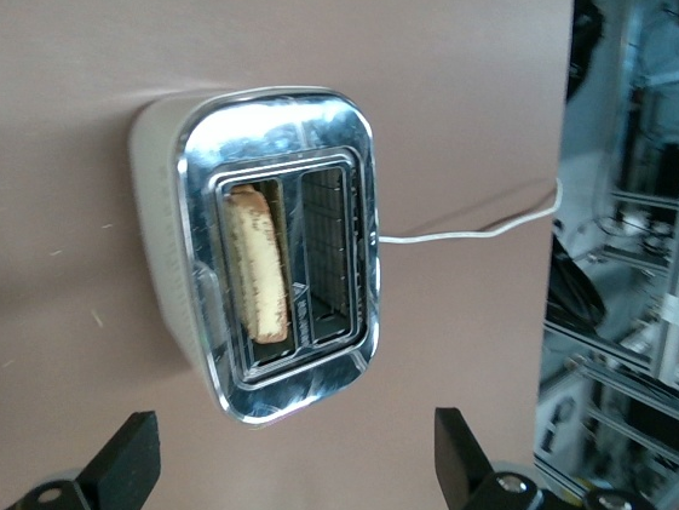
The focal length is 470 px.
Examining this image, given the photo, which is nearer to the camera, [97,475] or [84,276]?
[97,475]

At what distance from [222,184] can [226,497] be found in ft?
1.509

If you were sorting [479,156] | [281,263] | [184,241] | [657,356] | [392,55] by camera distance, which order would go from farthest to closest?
[657,356], [479,156], [392,55], [281,263], [184,241]

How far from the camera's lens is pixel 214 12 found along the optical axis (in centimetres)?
43.0

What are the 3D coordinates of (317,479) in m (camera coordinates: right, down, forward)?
(-0.031, 0.317, 0.665)

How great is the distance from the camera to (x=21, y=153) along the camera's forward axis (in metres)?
0.377

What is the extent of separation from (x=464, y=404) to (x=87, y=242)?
64.5cm

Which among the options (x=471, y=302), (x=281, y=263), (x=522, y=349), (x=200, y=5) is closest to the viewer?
(x=281, y=263)

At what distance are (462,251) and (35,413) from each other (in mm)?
567

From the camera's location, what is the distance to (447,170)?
2.119ft

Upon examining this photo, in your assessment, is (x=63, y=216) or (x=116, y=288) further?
(x=116, y=288)

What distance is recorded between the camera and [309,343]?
36.6cm

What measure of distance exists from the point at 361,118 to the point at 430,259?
14.58 inches

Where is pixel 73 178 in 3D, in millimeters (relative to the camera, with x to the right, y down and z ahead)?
(-234, -67, 402)

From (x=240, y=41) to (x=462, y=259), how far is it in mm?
441

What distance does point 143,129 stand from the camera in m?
0.369

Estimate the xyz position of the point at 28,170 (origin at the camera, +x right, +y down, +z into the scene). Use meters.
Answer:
(-0.261, -0.071, 0.382)

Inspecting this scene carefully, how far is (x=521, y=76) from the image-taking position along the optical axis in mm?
676

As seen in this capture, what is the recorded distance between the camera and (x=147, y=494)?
0.444 ft

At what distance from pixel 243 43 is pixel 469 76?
0.318m

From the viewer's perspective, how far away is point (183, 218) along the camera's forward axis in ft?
0.949

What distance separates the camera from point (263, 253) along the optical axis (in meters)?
0.302

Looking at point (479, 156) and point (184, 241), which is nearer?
point (184, 241)
